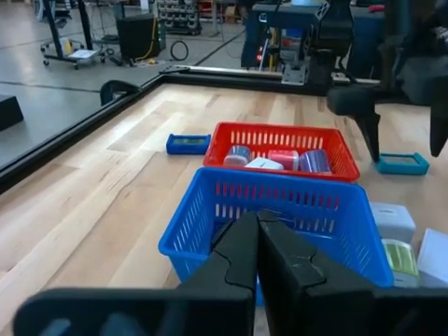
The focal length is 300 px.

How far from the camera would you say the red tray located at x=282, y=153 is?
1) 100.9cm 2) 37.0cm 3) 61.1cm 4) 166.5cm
2) 37.0cm
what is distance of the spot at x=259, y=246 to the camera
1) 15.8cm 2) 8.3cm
2) 8.3cm
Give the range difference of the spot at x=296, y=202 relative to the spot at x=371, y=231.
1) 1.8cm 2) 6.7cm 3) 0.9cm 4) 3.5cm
2) 6.7cm
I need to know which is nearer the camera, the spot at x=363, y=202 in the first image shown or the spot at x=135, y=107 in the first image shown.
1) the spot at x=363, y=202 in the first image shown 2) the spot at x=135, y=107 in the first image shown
1) the spot at x=363, y=202 in the first image shown
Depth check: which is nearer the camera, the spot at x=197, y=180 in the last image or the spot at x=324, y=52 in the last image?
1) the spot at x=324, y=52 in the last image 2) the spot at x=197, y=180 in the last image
2) the spot at x=197, y=180 in the last image
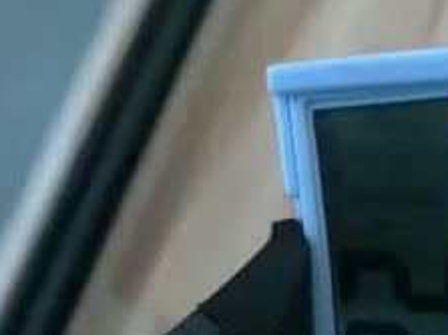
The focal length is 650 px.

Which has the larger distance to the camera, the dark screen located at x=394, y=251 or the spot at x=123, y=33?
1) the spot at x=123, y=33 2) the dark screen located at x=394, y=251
1) the spot at x=123, y=33
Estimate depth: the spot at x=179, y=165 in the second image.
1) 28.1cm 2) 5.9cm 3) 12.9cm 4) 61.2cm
1) 28.1cm
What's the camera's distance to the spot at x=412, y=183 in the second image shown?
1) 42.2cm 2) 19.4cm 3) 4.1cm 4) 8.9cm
4) 8.9cm
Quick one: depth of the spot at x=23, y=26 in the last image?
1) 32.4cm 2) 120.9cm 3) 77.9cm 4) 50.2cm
2) 120.9cm
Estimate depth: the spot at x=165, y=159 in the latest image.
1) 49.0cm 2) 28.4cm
2) 28.4cm
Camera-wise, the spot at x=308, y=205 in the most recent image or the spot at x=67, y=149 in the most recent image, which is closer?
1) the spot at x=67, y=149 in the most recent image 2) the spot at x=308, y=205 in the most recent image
2) the spot at x=308, y=205 in the most recent image
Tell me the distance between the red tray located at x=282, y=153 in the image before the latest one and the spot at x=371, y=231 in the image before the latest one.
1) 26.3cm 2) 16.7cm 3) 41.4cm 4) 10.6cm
2) 16.7cm
